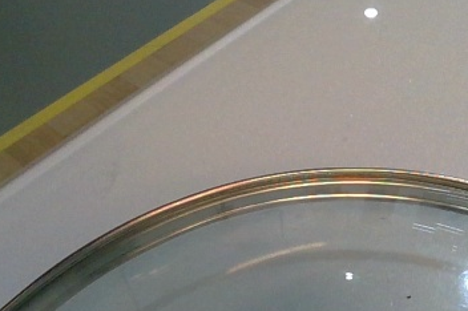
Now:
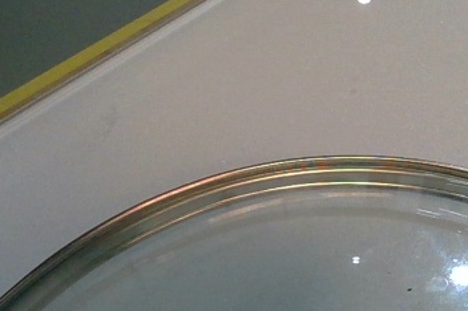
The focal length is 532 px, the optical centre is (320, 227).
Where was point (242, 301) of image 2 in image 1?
out of view
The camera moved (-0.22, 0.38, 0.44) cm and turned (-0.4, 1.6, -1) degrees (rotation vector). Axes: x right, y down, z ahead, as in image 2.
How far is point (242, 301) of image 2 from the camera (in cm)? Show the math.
Same point in image 1: out of view, so can't triangulate
Depth ~ 16.9 cm
